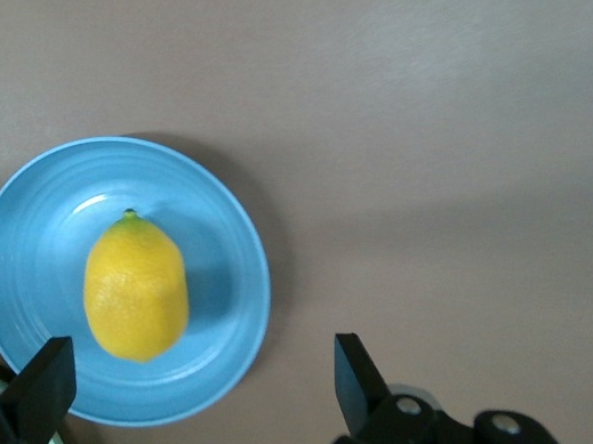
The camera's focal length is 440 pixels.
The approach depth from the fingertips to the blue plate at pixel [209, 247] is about 127 mm.
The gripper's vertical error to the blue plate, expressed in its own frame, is 1 mm up.
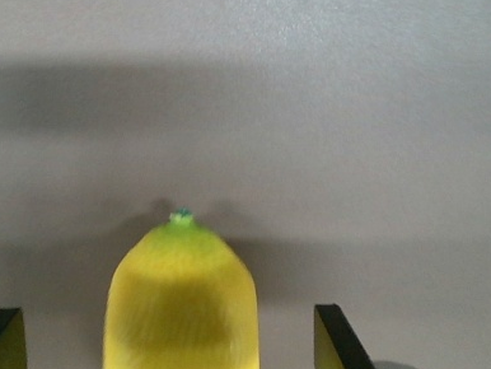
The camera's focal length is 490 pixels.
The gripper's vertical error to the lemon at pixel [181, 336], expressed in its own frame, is 4 mm down.
